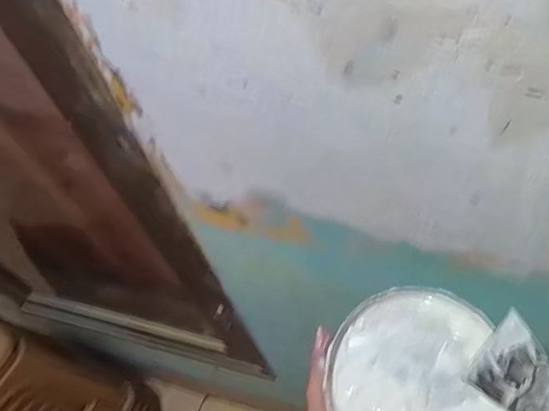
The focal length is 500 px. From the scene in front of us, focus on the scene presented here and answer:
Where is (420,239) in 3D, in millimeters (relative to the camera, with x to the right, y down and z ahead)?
(171, 39, 560)

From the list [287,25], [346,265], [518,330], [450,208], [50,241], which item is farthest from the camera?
[50,241]

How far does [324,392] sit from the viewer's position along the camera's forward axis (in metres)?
0.406

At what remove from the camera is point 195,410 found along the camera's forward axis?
4.984ft

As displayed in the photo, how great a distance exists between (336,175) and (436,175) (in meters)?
0.112

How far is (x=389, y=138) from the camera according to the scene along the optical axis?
45.2 cm

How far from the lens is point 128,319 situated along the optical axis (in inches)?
57.35

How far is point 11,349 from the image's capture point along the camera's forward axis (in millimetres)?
1092

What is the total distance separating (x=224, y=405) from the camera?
153.4cm

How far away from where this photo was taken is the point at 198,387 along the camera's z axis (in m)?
1.527

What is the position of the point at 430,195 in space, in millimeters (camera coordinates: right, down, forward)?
(160, -11, 490)

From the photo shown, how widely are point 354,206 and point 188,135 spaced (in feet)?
0.653

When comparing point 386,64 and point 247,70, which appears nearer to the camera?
point 386,64

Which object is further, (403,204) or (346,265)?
(346,265)

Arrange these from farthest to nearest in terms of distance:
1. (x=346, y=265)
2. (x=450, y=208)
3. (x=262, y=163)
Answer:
(x=346, y=265) > (x=262, y=163) > (x=450, y=208)

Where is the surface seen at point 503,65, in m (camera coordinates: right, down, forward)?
(0.168, -0.103, 0.352)

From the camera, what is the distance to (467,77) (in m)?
0.372

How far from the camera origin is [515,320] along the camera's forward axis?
291 mm

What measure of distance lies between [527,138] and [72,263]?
50.25 inches

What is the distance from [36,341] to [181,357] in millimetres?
477

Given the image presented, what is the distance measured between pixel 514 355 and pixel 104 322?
1333mm

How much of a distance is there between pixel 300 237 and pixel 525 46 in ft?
1.273

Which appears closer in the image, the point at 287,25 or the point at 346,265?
the point at 287,25
